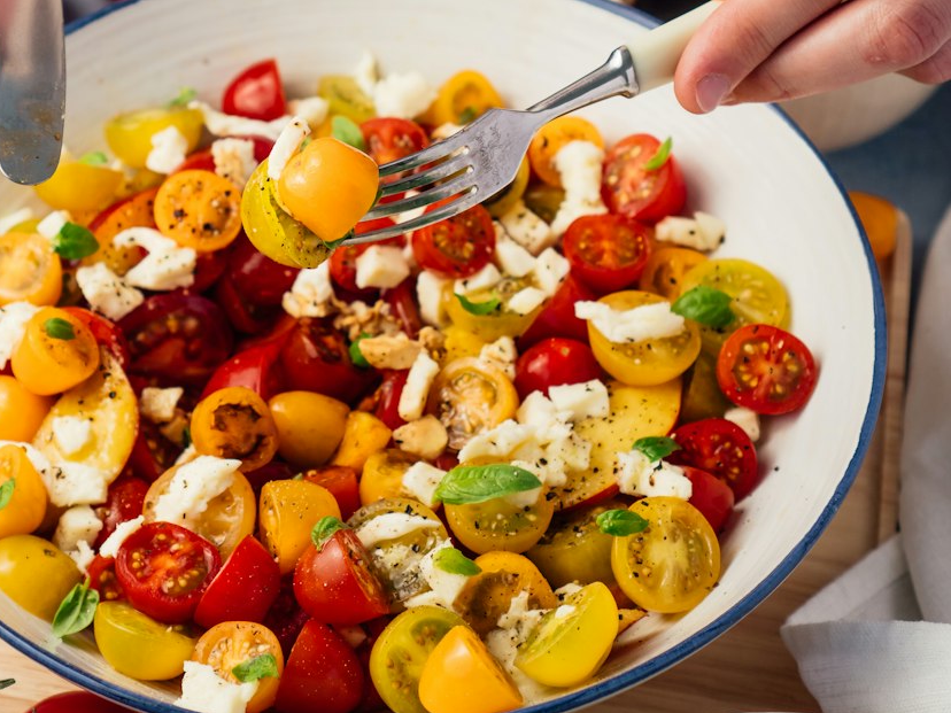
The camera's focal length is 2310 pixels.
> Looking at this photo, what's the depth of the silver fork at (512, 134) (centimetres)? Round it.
around 58 cm
